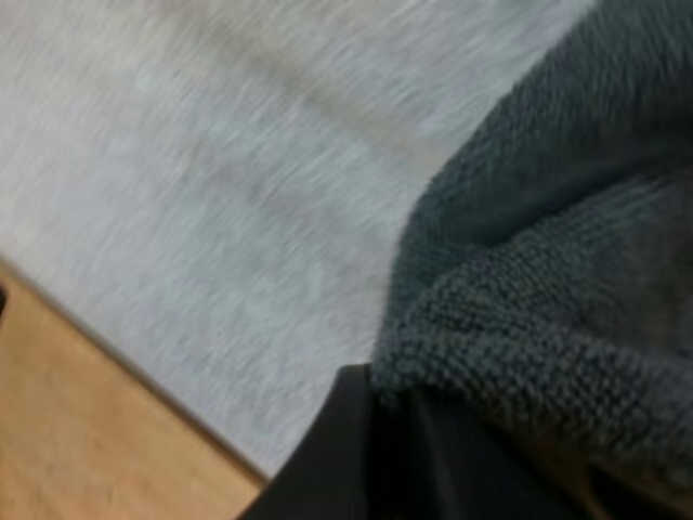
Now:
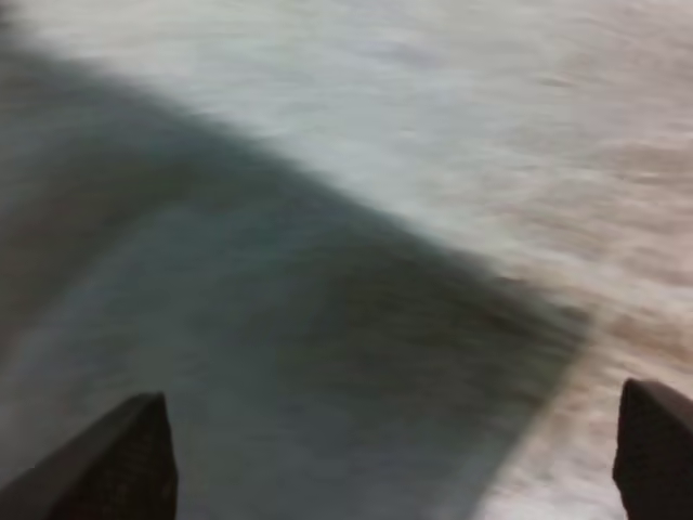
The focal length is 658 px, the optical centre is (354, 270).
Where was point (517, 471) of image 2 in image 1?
out of view
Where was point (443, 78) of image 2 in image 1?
out of view
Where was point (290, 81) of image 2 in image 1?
out of view
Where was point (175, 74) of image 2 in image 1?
out of view
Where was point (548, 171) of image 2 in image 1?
out of view
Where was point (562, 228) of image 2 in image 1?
out of view
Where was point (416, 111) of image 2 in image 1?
out of view
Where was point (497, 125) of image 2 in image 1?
out of view
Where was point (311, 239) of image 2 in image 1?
out of view
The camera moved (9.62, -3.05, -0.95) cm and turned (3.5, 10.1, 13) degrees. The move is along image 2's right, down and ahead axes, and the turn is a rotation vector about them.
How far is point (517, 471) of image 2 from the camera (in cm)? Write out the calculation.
Match in image 1: out of view, so can't triangulate
Depth by eye ≈ 19.1 cm
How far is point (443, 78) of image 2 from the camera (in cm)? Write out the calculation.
Match in image 1: out of view, so can't triangulate
Depth by eye ≈ 18.9 cm
